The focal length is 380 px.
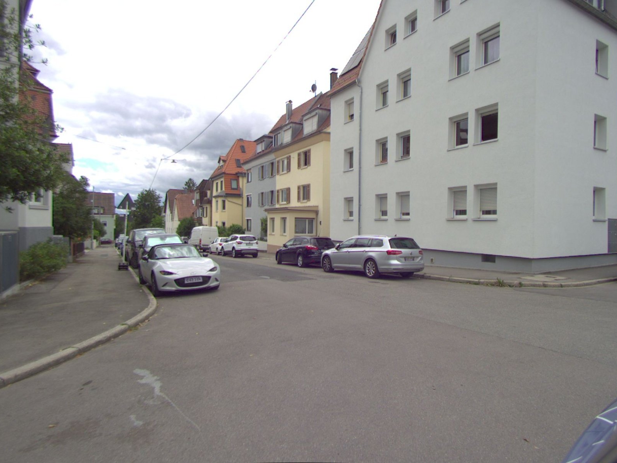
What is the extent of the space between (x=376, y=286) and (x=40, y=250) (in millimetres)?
10713

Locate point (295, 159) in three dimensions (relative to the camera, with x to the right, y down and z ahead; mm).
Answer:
(-1219, -6406, 35216)

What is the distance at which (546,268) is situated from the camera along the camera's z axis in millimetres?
13374

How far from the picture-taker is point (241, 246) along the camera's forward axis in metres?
27.5

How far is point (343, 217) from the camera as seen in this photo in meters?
23.2

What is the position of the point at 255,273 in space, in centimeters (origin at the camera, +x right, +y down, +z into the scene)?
(-193, 148, 1401)

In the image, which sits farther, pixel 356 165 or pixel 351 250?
pixel 356 165

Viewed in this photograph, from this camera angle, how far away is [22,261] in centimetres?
1092

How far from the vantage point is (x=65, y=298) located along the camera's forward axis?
331 inches

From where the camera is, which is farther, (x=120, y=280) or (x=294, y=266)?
(x=294, y=266)

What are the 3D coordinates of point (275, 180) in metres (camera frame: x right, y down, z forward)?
(-3.38, -5.03, 39.37)

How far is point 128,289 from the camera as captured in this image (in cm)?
1030

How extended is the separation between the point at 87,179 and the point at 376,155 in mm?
16864

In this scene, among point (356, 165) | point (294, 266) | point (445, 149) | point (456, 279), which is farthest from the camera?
point (356, 165)

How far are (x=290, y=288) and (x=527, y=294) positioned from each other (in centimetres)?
582

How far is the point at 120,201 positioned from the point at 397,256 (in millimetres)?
12601

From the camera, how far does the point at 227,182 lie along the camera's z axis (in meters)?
55.6

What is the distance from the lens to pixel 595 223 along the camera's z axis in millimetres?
14979

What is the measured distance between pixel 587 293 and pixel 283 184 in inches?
1198

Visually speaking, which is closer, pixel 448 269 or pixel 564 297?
pixel 564 297

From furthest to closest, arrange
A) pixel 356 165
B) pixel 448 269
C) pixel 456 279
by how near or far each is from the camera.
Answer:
pixel 356 165
pixel 448 269
pixel 456 279

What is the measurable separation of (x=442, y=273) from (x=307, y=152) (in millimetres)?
21718

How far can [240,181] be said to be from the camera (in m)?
56.3
